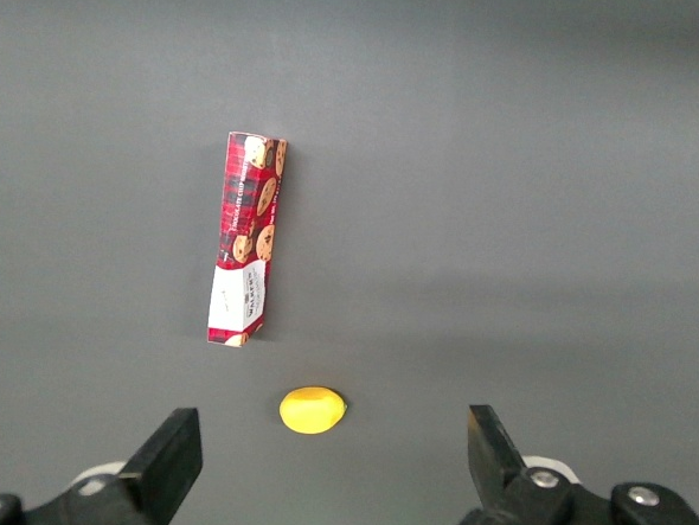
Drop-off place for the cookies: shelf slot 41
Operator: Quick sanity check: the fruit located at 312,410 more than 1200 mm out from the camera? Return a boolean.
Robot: false
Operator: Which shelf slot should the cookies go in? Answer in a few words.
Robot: shelf slot 41
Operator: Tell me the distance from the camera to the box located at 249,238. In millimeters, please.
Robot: approximately 500 mm
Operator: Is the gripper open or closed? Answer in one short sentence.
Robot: The gripper is open.
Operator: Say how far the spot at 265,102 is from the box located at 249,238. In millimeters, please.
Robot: approximately 162 mm
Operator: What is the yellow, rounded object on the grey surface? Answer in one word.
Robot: lemon
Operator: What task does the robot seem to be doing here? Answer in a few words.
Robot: picking up objects
